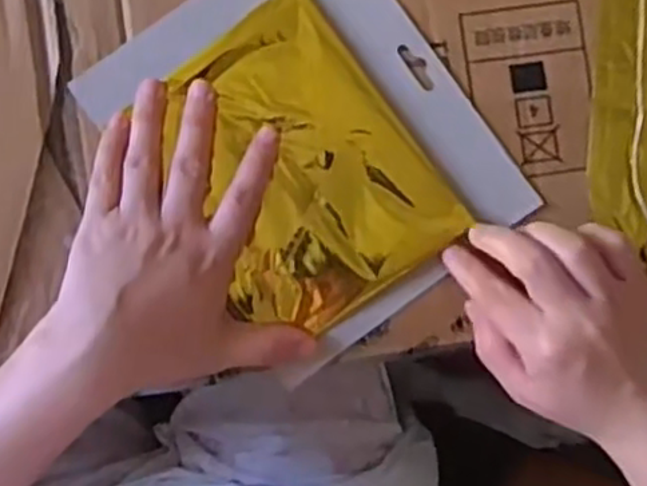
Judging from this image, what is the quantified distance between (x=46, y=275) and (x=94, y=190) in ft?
0.166

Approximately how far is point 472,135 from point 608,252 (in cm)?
9.1

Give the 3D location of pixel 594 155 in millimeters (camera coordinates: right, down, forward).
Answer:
(144, -46, 466)

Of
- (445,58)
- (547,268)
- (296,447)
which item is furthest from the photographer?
(296,447)

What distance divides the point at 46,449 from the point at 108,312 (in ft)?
0.220

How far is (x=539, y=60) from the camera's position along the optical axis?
0.465 meters

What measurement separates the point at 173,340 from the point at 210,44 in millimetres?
152

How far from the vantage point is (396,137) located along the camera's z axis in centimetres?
45.3

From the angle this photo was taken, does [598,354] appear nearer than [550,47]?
Yes

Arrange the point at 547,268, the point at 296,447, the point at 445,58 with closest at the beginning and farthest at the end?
1. the point at 547,268
2. the point at 445,58
3. the point at 296,447

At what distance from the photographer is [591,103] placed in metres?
0.467

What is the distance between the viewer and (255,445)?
1.892 ft

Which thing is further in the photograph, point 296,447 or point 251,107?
point 296,447

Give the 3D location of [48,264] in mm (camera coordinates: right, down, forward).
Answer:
(-140, 11, 436)

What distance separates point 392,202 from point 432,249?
0.032 metres

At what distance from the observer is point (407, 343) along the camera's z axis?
0.454 m

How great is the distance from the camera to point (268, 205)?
0.448 meters

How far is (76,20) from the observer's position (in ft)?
1.446

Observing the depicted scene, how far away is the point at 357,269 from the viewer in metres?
0.447

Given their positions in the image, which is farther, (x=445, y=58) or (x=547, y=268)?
(x=445, y=58)

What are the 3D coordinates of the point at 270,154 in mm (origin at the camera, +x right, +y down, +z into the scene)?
(-27, -45, 439)

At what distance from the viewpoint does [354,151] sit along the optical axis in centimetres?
45.0
